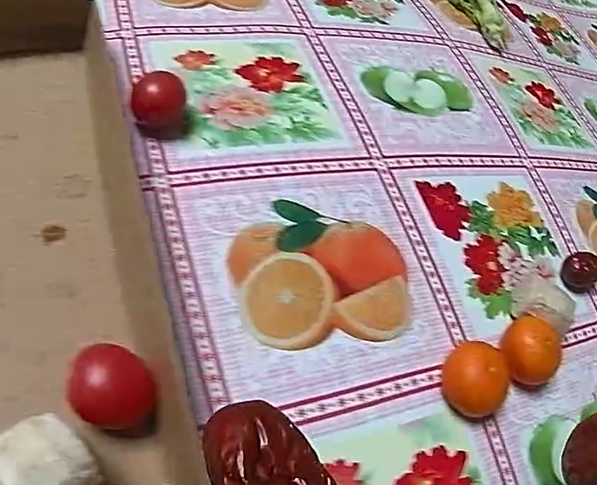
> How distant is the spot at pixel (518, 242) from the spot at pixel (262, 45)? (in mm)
Roughly 202 mm.
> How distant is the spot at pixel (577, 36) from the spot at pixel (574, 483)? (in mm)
Roughly 572 mm.
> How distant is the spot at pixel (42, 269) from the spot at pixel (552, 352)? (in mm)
Roughly 239 mm.
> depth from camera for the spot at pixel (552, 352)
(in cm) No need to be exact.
Close to 24 cm.
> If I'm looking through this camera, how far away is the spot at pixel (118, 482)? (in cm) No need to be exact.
Maybe 17 cm.
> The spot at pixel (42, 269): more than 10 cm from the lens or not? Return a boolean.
true
